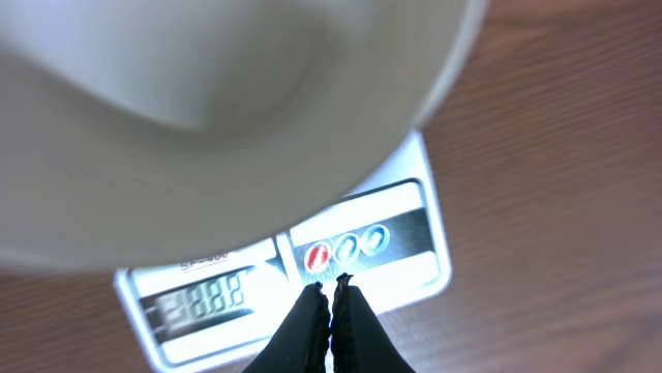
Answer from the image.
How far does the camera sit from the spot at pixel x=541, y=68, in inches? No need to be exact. 7 in
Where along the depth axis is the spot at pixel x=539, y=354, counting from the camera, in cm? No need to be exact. 19 cm
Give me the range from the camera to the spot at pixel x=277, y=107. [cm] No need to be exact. 13 cm
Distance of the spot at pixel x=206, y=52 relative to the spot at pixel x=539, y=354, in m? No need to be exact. 0.23 m
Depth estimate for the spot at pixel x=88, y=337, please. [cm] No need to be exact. 17 cm
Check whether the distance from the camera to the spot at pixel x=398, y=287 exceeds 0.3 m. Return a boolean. false
